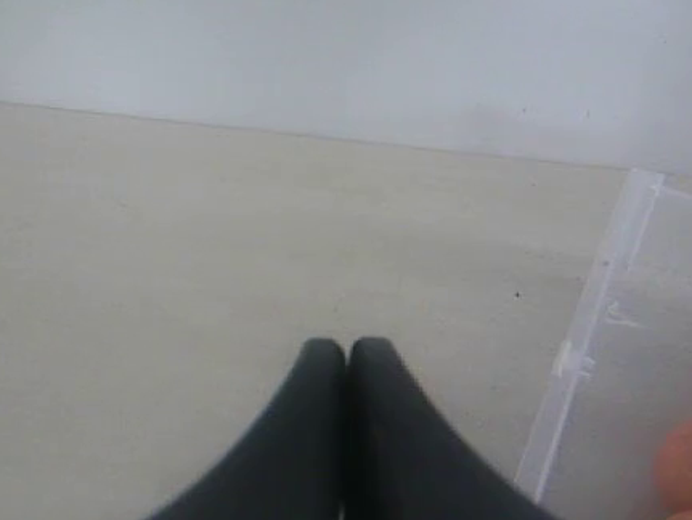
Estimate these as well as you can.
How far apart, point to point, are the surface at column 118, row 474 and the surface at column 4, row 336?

10.7 cm

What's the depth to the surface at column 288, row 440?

8.5 cm

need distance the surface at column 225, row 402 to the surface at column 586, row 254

22.9 cm

